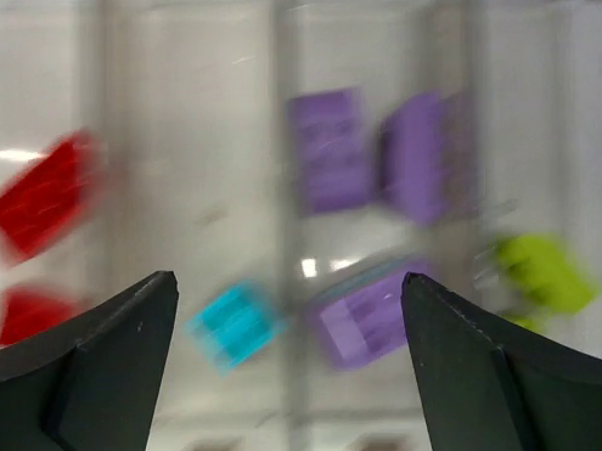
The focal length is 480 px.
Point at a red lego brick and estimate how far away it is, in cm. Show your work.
Pixel: (38, 208)
Opposite edges: (26, 170), (72, 227)
Span in the image = √((72 - 26)² + (227 - 170)²) = 73 px
True span ≈ 3.5 cm
Distance from the camera = focal length × true span / span in the image = 480 × 3.5 / 73 = 23.0 cm
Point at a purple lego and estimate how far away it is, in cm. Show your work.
Pixel: (337, 175)
Opposite edges: (322, 92), (342, 209)
Span in the image = √((342 - 322)² + (209 - 92)²) = 119 px
True span ≈ 6.0 cm
Distance from the camera = focal length × true span / span in the image = 480 × 6.0 / 119 = 24.2 cm
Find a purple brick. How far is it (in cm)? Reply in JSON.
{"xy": [359, 326], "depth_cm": 21.5}
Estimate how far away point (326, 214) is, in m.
0.255
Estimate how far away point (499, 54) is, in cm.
25.9
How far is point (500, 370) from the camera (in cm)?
7.9
